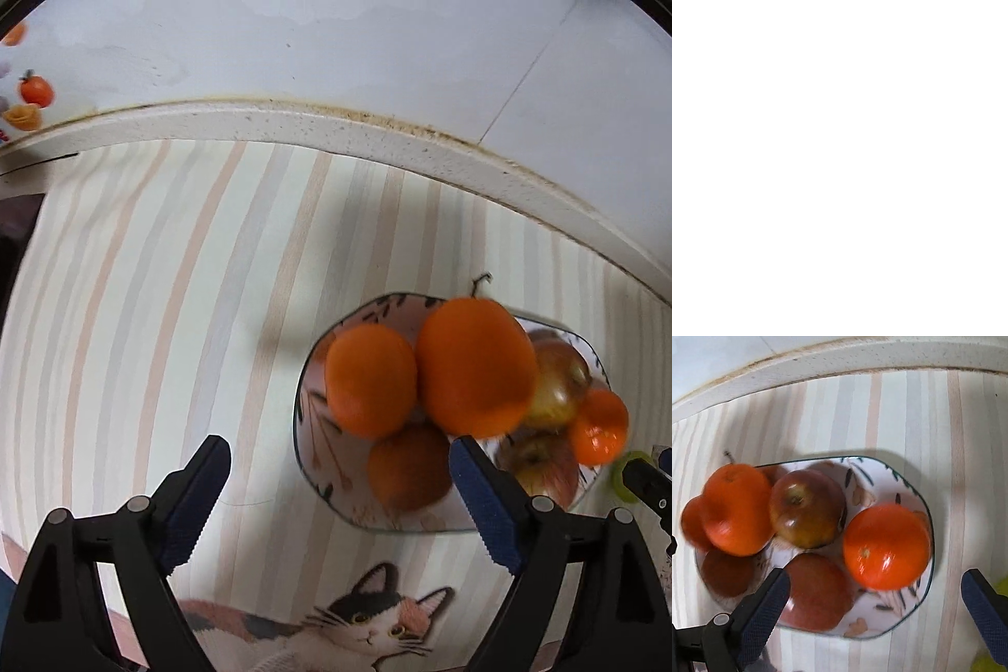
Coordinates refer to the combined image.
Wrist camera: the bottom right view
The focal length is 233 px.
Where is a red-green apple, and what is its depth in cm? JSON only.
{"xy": [807, 512], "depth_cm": 16.1}
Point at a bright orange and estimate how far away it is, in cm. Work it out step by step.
Pixel: (887, 546)
Edges: (842, 549), (931, 545)
Size in pixels = sqrt((931 - 842)**2 + (549 - 545)**2) = 89 px
Real size ~ 6.1 cm
Depth = focal length * real size / size in pixels = 233 * 6.1 / 89 = 16.0 cm
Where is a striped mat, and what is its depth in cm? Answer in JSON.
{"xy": [989, 463], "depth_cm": 20.0}
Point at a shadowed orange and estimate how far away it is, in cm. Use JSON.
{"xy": [726, 572], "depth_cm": 18.9}
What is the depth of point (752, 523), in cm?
17.3
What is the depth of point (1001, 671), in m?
0.134
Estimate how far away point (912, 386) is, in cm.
22.5
